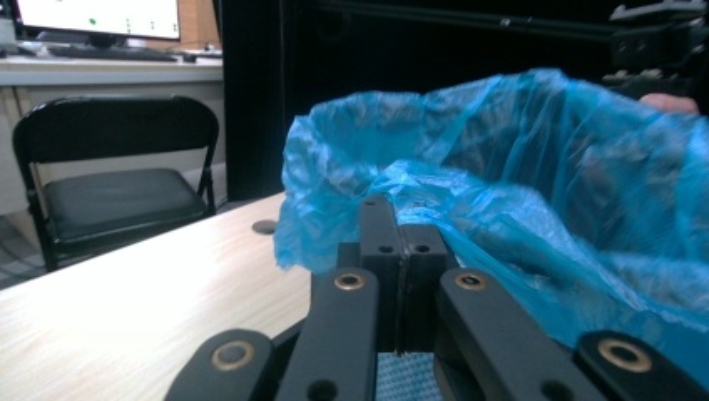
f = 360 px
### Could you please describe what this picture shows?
A dark gripper reaches towards a container with a crumpled plastic liner on a light tabletop, with a folding chair and a desk holding a screen in the background.

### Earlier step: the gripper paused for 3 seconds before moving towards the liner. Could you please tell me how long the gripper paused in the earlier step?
3 seconds

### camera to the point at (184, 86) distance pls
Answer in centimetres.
162

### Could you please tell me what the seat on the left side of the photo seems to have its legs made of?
The legs of the seat appear to be made of metal.

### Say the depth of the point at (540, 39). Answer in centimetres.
112

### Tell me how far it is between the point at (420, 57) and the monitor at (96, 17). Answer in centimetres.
133

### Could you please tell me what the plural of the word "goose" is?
The plural of "goose" is "geese".

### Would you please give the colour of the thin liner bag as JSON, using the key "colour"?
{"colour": "blue"}

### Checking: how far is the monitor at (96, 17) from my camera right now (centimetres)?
148

